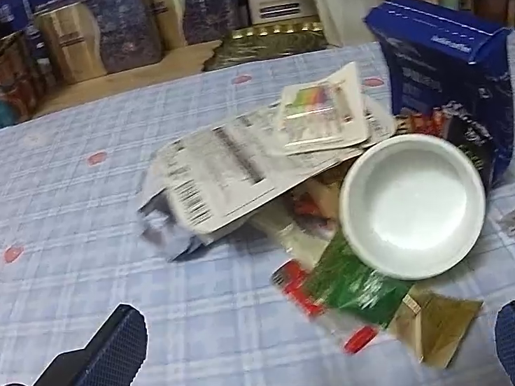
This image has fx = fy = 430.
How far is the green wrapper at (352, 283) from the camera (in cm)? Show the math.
Actual size ~ 5.9 cm
Endpoints: (318, 259), (395, 314)
Apparent size = sqrt((395 - 318)**2 + (314 - 259)**2) = 95 px
Distance from the camera = focal length * actual size / apparent size = 430 * 5.9 / 95 = 26.7 cm
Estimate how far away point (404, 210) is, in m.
0.28
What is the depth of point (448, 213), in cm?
26.6
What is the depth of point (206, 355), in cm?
26.1
